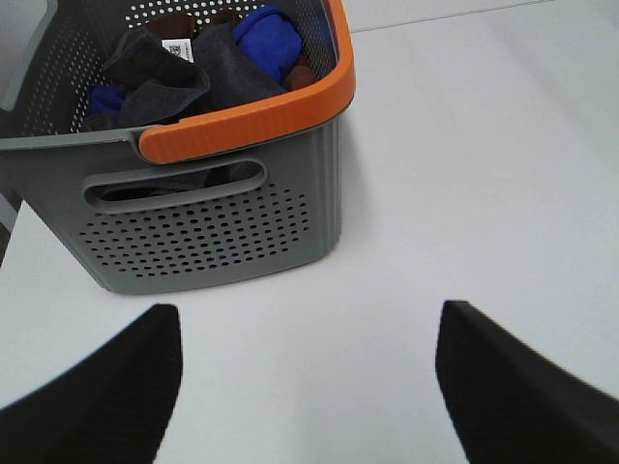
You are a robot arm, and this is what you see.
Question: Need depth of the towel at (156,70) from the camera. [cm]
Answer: 43.4

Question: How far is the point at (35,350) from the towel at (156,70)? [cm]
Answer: 26.2

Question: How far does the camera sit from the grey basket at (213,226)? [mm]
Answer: 360

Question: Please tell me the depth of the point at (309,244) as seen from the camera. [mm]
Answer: 409

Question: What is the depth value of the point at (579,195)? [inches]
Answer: 18.4

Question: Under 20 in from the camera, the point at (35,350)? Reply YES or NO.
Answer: YES

